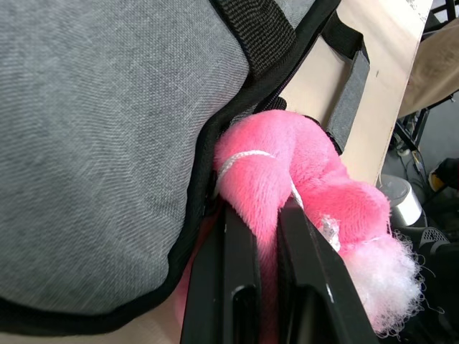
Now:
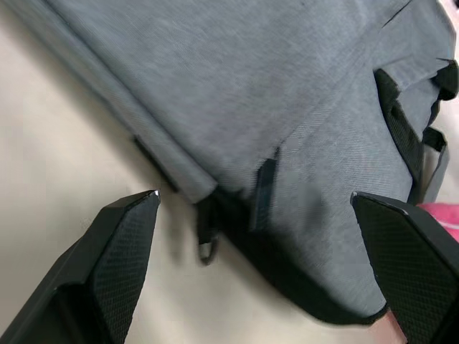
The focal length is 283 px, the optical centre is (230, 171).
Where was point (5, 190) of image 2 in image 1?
out of view
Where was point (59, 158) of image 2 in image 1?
out of view
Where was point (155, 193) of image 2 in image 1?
on the gripper
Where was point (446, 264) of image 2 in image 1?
on the gripper
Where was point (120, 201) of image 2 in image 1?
on the gripper
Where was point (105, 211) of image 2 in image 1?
on the gripper
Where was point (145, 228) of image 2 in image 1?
on the gripper
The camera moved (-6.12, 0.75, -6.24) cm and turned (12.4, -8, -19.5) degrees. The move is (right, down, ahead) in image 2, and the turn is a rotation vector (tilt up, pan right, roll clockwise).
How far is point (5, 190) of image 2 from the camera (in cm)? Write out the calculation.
Same point in image 1: out of view, so can't triangulate
Depth: about 9.5 cm
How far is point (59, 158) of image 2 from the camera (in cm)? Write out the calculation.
Same point in image 1: out of view, so can't triangulate
Depth: about 10.6 cm
